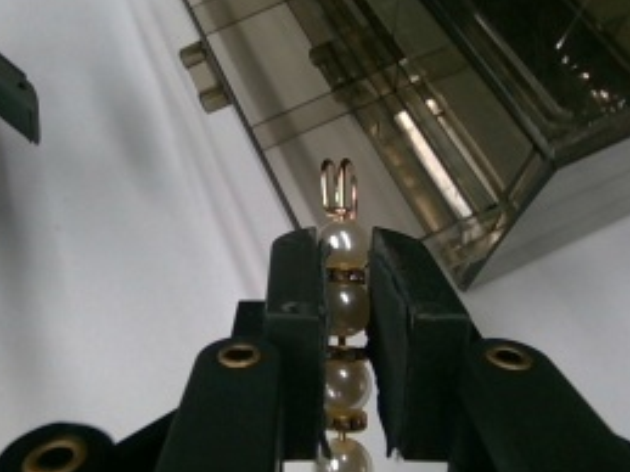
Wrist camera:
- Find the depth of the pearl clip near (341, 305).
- That's 9.0 cm.
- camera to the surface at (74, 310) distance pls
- 23.4 cm.
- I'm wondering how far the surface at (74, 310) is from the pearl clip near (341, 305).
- Looks like 18.4 cm.
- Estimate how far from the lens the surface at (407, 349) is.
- It's about 7.1 cm away.
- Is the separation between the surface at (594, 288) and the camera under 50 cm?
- Yep
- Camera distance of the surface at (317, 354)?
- Estimated at 7.2 cm.
